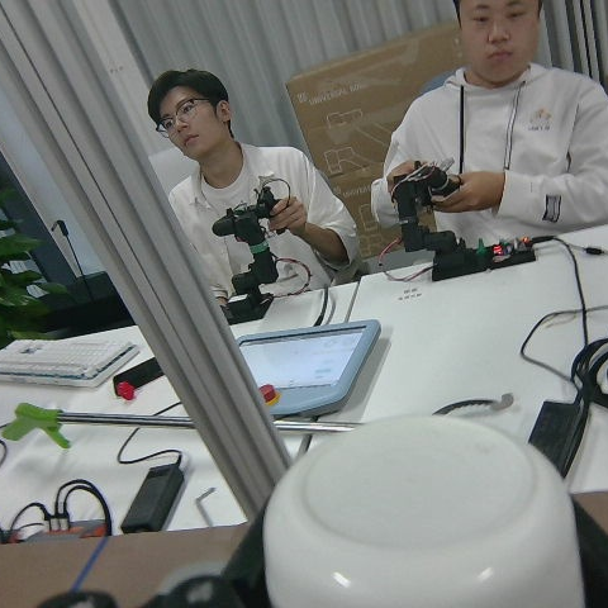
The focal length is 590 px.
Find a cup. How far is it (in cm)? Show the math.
Pixel: (421, 519)
Edge pixels: (266, 511), (573, 511)
Span in the image = 573 − 266 = 307 px
Physical span ≈ 6.5 cm
Depth = focal length × physical span ÷ span in the image = 590 × 6.5 ÷ 307 = 12.5 cm
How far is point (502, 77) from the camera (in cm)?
131.8
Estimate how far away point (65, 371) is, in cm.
120.7
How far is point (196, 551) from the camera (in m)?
0.620
